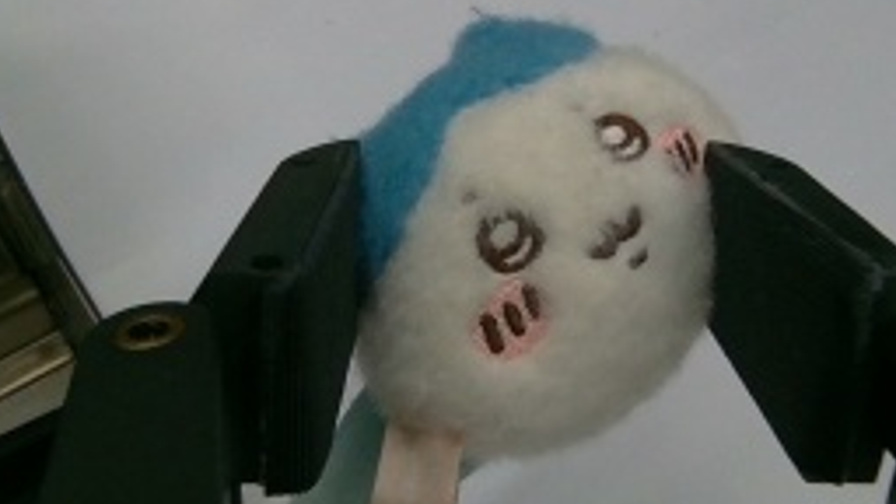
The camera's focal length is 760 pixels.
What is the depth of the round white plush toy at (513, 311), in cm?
9.2
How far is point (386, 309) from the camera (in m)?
0.090
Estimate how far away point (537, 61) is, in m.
0.094
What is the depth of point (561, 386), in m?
0.088
